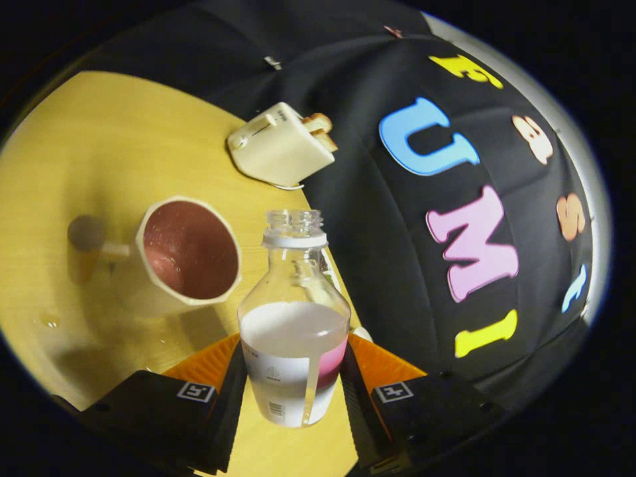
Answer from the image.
How much distance separates the camera from the bottle near [293, 324] (cm)?
=> 9.1
How much distance separates the camera from point [237, 171] (cm)?
=> 43.0
How much distance separates the camera from the cream toaster near [276, 146] (cm)?
=> 39.5
How much distance separates the camera from the dark cloth wall near [385, 252] (cm)?
=> 67.2
How much distance separates the camera from the handle near [115, 250] (cm)?
=> 7.7
How much distance separates the camera from the label near [283, 391] (cm)?
=> 9.0
Answer this for the image: point [431, 217] closer to the camera than point [148, 301]? Write 1 for yes and 0 for no.
=> 0
